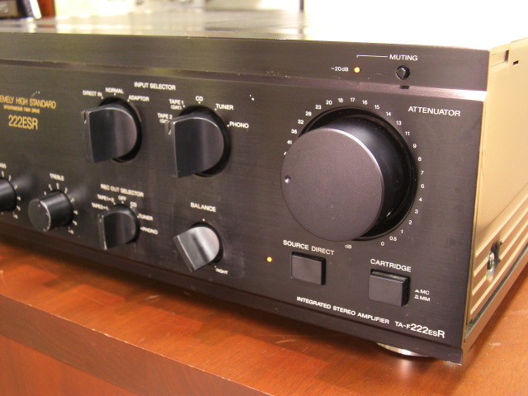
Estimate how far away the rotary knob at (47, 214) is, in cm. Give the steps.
Edge pixels: (28, 217), (72, 205)
True size ≈ 2.7 cm
Size in the image = √((72 - 28)² + (217 - 205)²) = 46 px
Focal length ≈ 690 px
Distance = focal length × true size / size in the image = 690 × 2.7 / 46 = 40.5 cm
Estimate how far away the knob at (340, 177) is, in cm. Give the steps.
Edge pixels: (281, 177), (416, 177)
True size ≈ 5.7 cm
Size in the image = 416 - 281 = 135 px
Distance = focal length × true size / size in the image = 690 × 5.7 / 135 = 29.1 cm
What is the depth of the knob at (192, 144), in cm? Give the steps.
Edge pixels: (196, 111), (196, 175)
True size ≈ 3.0 cm
Size in the image = 175 - 111 = 64 px
Distance = focal length × true size / size in the image = 690 × 3.0 / 64 = 32.3 cm
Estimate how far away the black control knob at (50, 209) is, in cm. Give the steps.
Edge pixels: (28, 218), (72, 205)
True size ≈ 2.7 cm
Size in the image = √((72 - 28)² + (218 - 205)²) = 46 px
Distance = focal length × true size / size in the image = 690 × 2.7 / 46 = 40.5 cm
